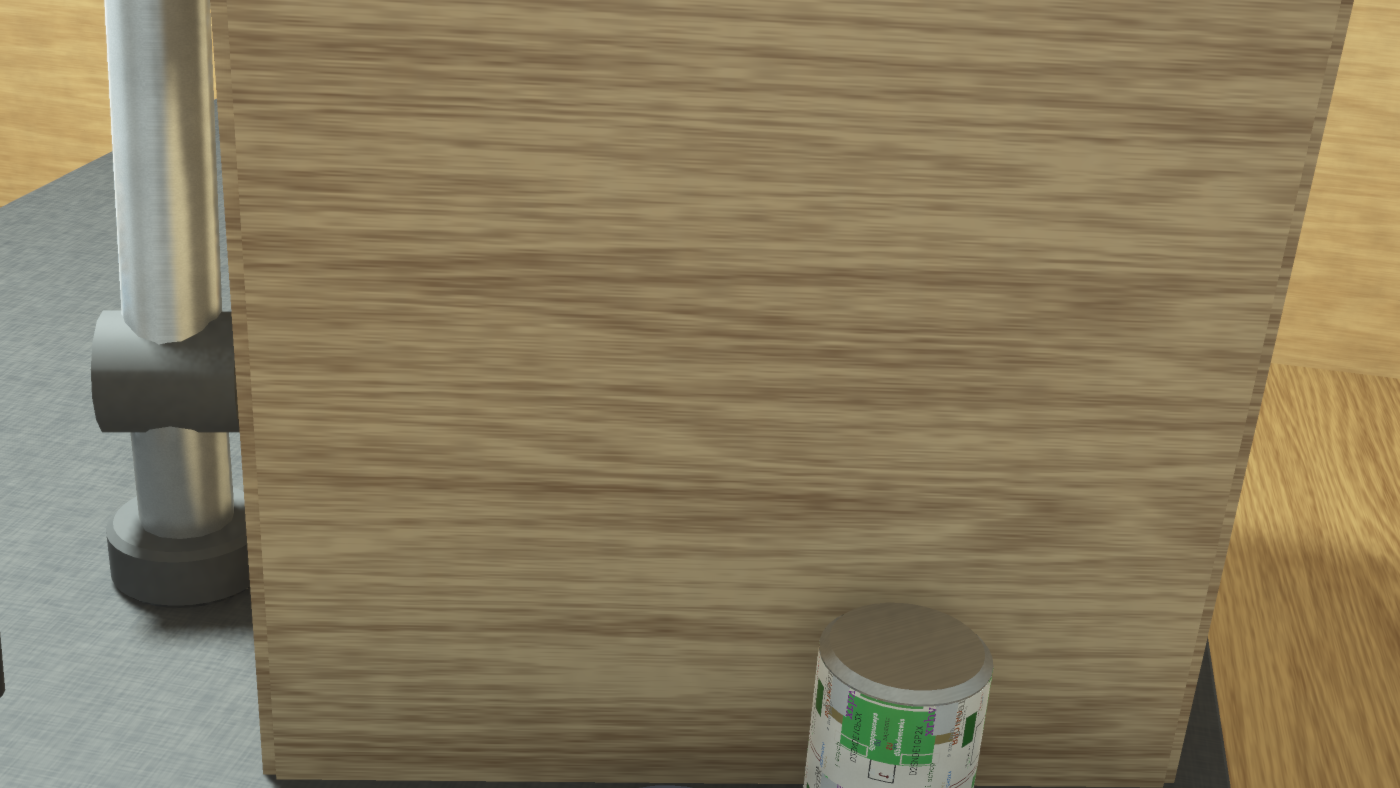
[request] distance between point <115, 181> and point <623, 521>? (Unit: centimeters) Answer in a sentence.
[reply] As the crow flies, point <115, 181> to point <623, 521> is 33.3 cm.
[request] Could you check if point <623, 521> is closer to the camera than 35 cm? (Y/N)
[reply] N
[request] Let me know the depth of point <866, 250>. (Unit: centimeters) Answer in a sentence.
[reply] The depth at point <866, 250> is 65.1 cm.
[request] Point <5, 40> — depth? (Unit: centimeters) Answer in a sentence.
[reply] Seen from the camera, point <5, 40> lies at a depth of 339.5 cm.
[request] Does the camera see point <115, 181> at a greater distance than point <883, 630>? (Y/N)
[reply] Y
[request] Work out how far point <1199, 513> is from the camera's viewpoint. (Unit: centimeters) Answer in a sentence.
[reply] From the look of it, point <1199, 513> is 71.4 cm from the camera.
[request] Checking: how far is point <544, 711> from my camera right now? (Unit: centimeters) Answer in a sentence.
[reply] The camera is separated from point <544, 711> by 73.8 cm.
